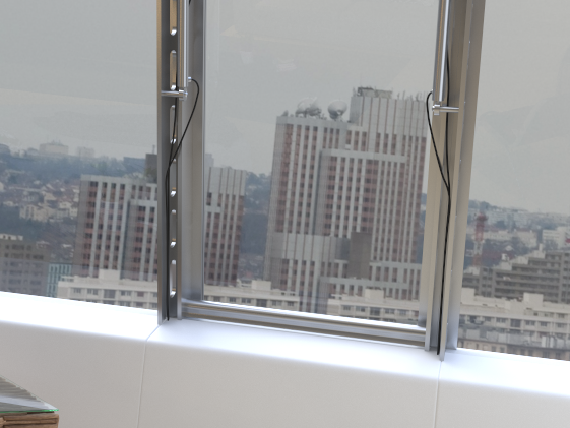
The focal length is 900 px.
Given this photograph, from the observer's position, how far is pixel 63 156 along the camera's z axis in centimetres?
525

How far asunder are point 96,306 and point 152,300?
0.34 m

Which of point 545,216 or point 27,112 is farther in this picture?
point 27,112

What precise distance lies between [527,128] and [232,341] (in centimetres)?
189

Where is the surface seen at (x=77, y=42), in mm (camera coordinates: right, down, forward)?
(-1180, -977, 5058)

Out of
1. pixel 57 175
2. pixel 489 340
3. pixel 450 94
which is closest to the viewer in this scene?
pixel 450 94

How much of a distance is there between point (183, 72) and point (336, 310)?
158 centimetres

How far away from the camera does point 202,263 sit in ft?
17.1

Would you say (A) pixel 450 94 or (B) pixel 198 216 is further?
(B) pixel 198 216

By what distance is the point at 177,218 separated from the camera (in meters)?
5.11

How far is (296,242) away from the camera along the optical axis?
5.06 meters

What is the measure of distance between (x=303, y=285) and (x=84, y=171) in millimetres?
1441

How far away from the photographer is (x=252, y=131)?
4.95m

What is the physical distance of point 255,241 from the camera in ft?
16.8

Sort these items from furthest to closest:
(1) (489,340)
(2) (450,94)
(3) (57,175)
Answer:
(3) (57,175) > (1) (489,340) > (2) (450,94)

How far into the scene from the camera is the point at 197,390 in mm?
4747

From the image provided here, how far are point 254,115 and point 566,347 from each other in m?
2.07

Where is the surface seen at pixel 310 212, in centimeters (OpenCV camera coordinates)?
(14, -1, 499)

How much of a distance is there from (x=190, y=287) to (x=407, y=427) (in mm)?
1478

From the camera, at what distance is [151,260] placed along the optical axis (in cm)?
529

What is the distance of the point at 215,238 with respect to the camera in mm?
5159

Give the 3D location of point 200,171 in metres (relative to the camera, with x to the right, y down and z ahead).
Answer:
(-0.47, -0.24, 5.03)

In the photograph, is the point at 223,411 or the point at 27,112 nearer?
the point at 223,411
